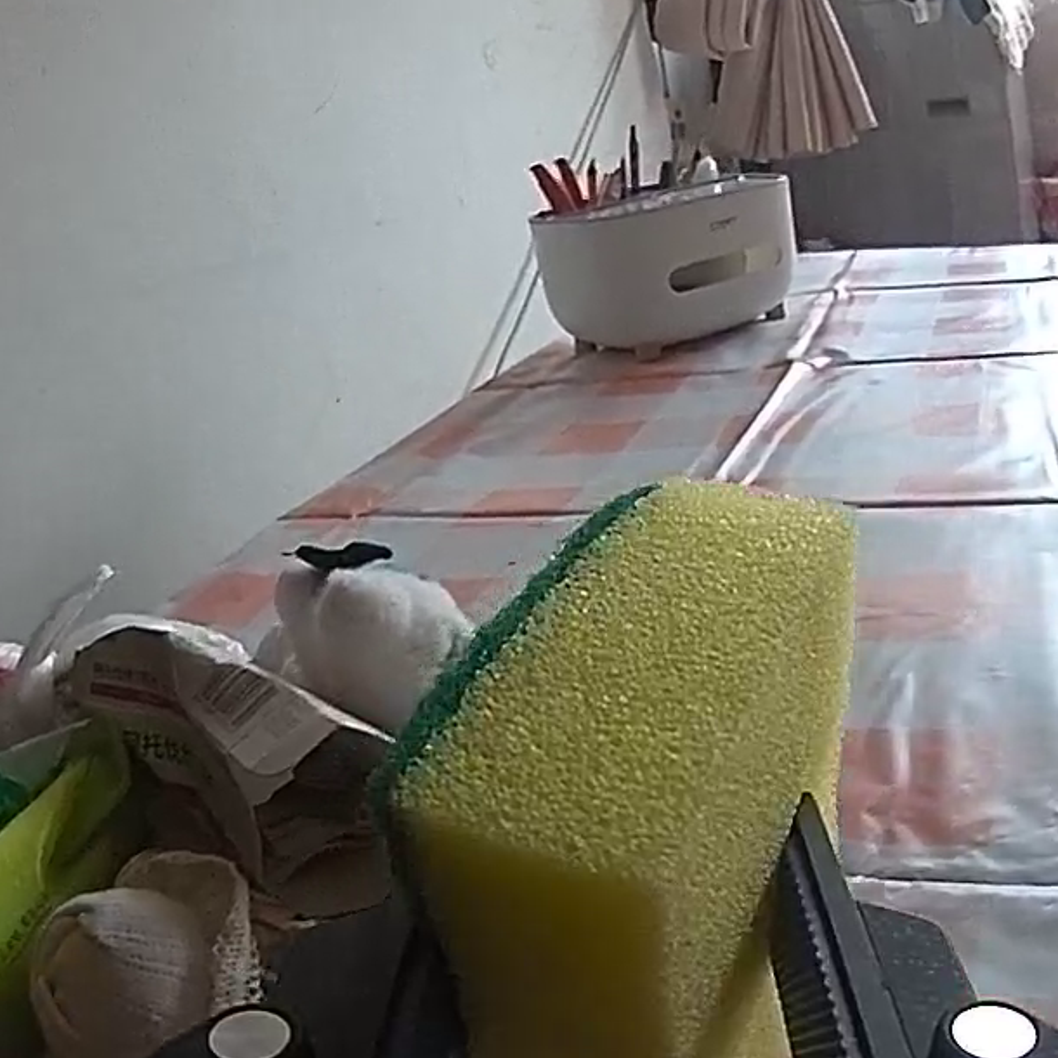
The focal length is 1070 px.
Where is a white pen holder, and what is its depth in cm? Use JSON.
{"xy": [656, 273], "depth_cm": 79.1}
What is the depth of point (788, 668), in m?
0.100
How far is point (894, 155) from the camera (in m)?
2.024
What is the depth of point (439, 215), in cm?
113.1
